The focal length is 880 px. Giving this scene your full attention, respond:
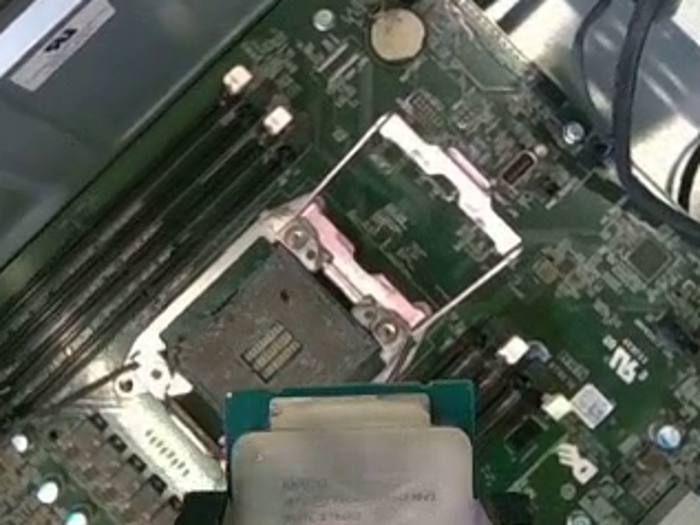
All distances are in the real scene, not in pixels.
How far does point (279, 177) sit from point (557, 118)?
0.105 m

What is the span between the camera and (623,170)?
1.001 feet

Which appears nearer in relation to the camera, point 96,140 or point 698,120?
point 96,140

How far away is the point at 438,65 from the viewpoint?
12.70 inches

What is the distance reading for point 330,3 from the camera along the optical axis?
0.321m

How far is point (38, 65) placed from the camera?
207 millimetres

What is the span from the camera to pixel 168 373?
1.039 ft

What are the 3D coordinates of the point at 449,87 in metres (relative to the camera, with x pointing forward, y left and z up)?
(0.323, -0.037, 0.065)

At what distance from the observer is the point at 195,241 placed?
318 mm

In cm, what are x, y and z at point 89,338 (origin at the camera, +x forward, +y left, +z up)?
(31.6, 9.4, -2.7)

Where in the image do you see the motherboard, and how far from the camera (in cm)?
(641, 382), 32.6 cm

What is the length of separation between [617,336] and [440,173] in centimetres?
8.7

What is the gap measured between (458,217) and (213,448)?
4.76 inches

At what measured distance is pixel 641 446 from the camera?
1.069 ft

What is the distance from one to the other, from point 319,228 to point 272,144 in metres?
0.036

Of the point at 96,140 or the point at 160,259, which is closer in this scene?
the point at 96,140

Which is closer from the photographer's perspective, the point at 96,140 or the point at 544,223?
the point at 96,140

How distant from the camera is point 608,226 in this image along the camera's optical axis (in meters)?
0.325
